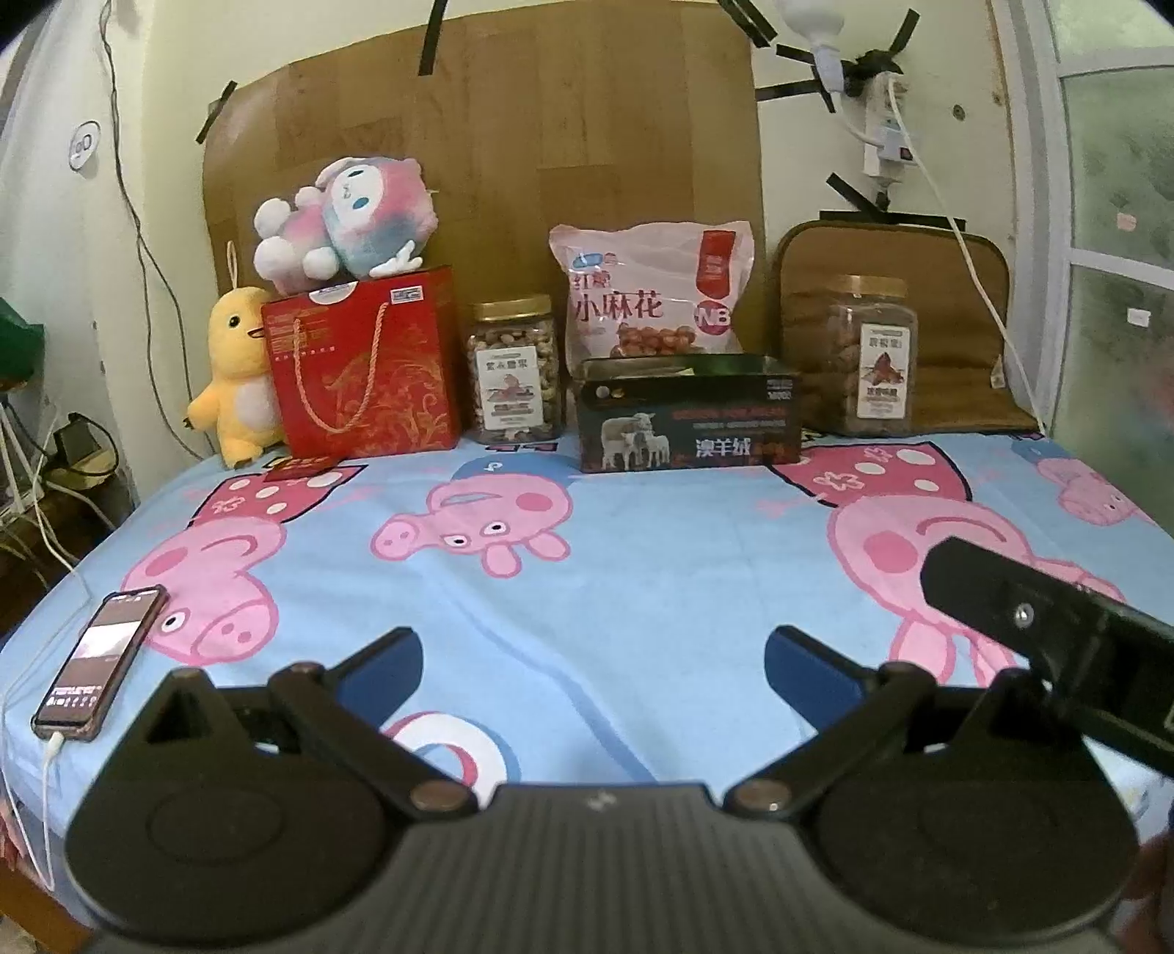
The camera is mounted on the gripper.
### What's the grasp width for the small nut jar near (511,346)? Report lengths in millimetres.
Approx. 94 millimetres

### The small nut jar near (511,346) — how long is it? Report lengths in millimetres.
Approx. 150 millimetres

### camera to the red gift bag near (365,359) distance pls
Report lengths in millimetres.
Approx. 528 millimetres

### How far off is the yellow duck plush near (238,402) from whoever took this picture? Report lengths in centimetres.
Approx. 55.0 centimetres

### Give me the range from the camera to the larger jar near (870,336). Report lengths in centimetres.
Approx. 48.5 centimetres

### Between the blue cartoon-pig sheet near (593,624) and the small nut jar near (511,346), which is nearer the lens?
The blue cartoon-pig sheet

